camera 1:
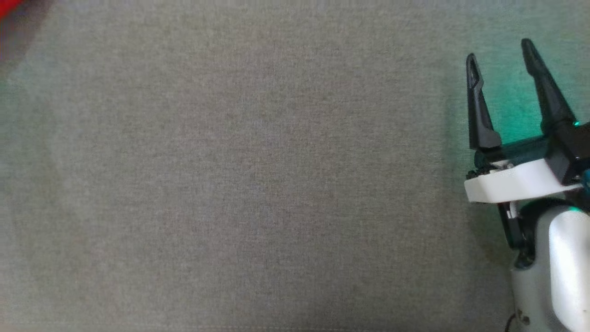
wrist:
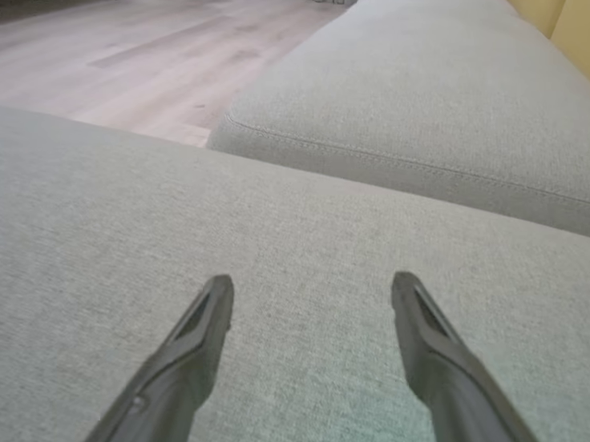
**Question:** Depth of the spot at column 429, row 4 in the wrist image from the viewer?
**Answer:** about 104 centimetres

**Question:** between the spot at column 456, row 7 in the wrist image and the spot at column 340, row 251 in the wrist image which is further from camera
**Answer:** the spot at column 456, row 7 in the wrist image

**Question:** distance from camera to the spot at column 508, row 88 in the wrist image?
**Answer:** about 52 centimetres

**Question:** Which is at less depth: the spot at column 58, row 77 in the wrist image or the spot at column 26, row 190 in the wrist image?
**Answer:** the spot at column 26, row 190 in the wrist image

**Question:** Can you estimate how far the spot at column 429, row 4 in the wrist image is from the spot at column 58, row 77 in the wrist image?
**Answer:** about 129 centimetres

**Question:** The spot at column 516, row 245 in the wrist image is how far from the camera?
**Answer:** about 23 centimetres

